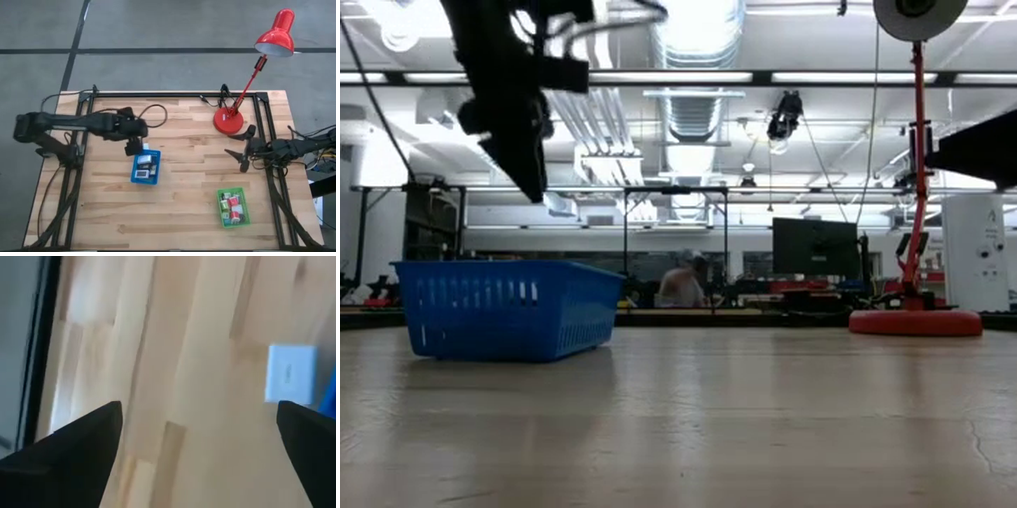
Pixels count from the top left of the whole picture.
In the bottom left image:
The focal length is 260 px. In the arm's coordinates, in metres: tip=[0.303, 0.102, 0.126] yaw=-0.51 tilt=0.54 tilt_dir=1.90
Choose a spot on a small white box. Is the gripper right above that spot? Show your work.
Small white box: pixel (291, 374)
Going straight down, the gripper lands at: (252, 385)
Error right in the picture ≈ 0.033 m
Error up in the picture ≈ 0.010 m
Picture right, in the arm's axes = (cos(yaw), sin(yaw)) = (cos(-0.51), sin(-0.51)) = (0.873, -0.488)
Picture up, in the arm's axes = (-sin(yaw), cos(yaw)) = (0.488, 0.873)
Move = error right × picture right + error up × picture up = 0.033 × (0.873, -0.488) + 0.010 × (0.488, 0.873) = (0.034, -0.007) m
Target = tip + move = (0.303, 0.102) + (0.034, -0.007) = (0.337, 0.095) m
Distance to move = √(0.034² + (-0.007)²) = 0.035 m
Lined up (within 0.02 m)? 0.035 ≥ 0.02, so no
